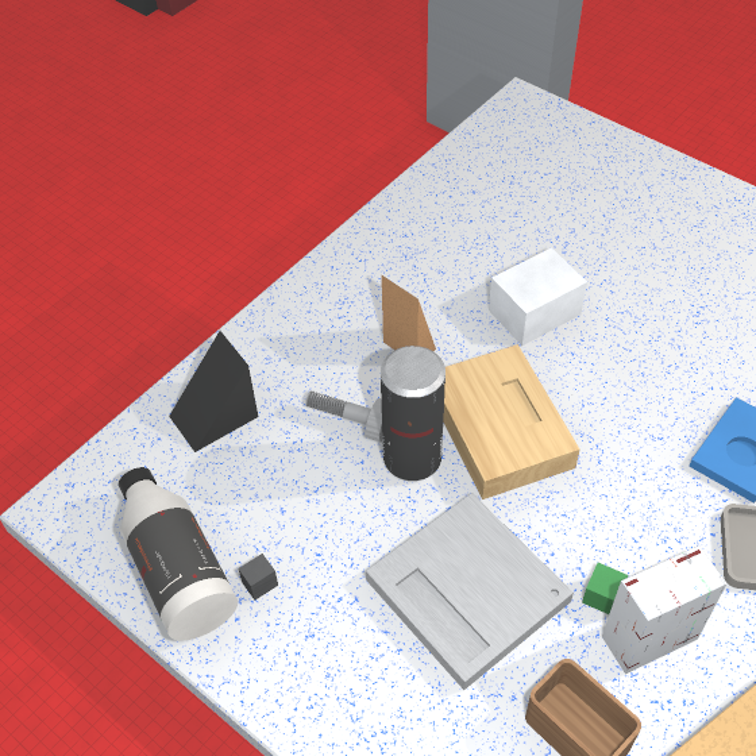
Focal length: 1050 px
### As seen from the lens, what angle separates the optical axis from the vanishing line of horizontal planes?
about 52 deg

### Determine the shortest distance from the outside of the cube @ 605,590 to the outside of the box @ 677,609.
about 1.1 cm

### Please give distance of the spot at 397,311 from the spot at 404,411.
about 15.8 cm

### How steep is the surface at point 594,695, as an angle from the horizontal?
about 90 deg

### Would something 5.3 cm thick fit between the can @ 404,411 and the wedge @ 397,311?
yes

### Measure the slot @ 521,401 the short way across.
about 1.7 cm

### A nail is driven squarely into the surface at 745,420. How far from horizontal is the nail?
about 90 deg

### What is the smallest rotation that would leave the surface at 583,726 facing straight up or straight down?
about 0 deg

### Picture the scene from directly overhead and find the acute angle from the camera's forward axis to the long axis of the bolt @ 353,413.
about 67 deg

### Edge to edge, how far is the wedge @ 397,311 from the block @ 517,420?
about 3.3 cm

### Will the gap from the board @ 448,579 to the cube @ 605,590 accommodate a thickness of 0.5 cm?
yes

